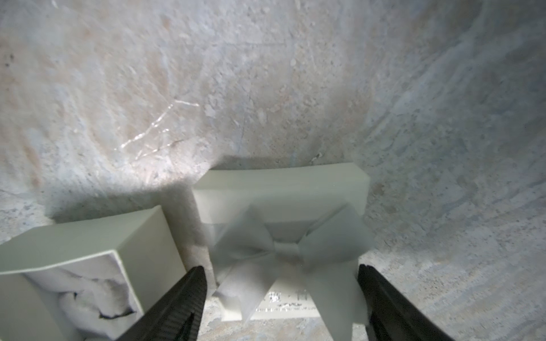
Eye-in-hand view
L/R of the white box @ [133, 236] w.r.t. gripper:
Left
